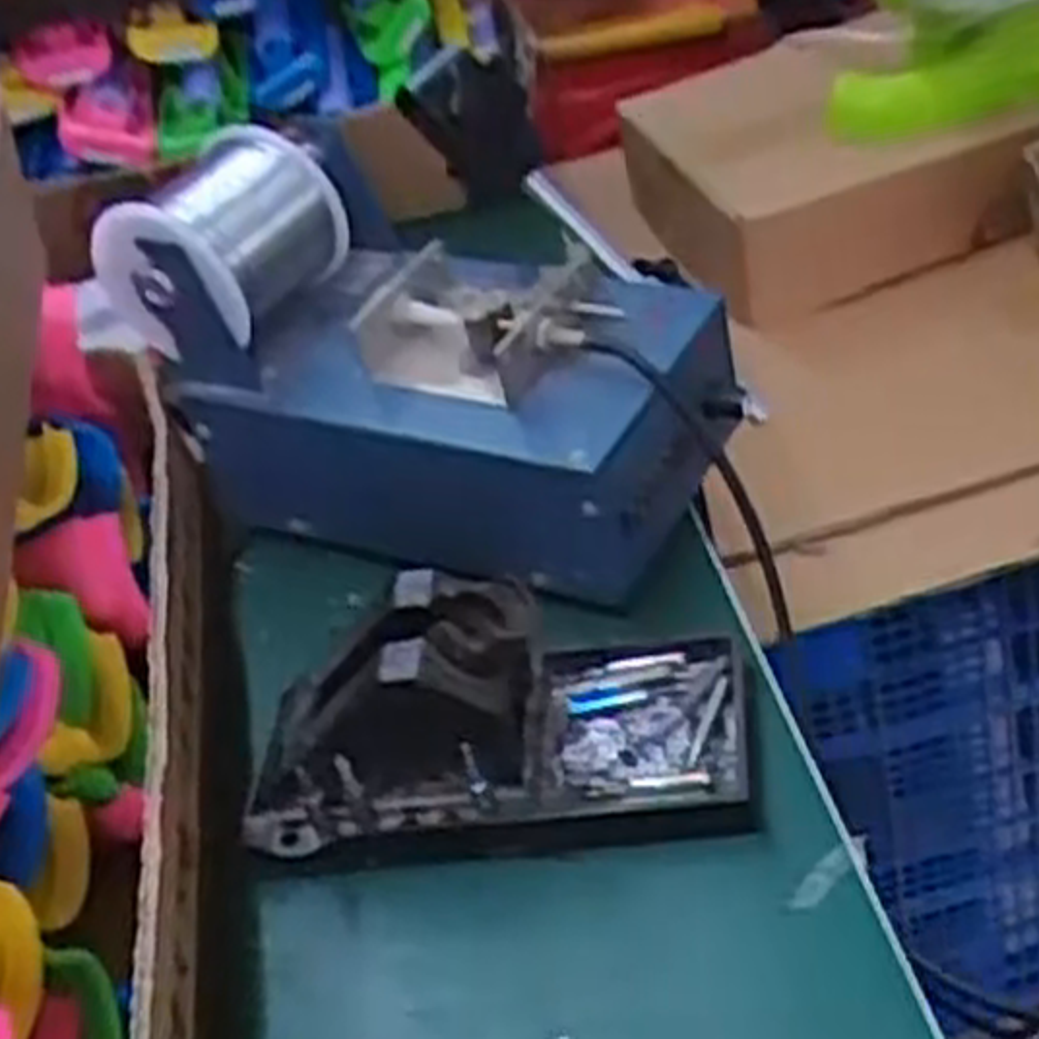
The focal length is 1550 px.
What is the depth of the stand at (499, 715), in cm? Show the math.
Opposite edges: (246, 804), (753, 766)
Physical span: about 16.0 cm
Apparent span = sqrt((753 - 246)^2 + (804 - 766)^2) = 508 px
Distance = focal length * physical span / apparent span = 1550 * 16.0 / 508 = 48.8 cm
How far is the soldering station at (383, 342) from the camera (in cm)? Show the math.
Opposite edges: (90, 252), (698, 490)
Physical span: about 24.3 cm
Apparent span = sqrt((698 - 90)^2 + (490 - 252)^2) = 653 px
Distance = focal length * physical span / apparent span = 1550 * 24.3 / 653 = 57.7 cm
